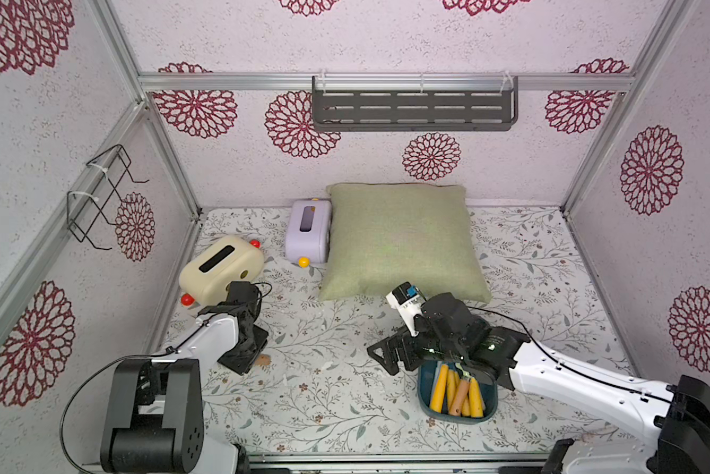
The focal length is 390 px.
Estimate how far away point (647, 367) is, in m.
0.959
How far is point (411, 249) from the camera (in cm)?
97.2
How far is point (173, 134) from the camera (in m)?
1.072
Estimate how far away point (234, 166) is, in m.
1.153
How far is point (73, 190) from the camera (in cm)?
75.4
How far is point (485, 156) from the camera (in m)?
1.162
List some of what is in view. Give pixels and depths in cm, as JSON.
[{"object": "purple toy toaster box", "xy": [310, 225], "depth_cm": 106.1}]
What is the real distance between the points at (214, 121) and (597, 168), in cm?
107.5
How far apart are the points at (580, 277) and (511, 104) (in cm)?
50.6
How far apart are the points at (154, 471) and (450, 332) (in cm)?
42.8
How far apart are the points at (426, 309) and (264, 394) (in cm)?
46.1
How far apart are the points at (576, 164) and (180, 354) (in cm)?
115.3
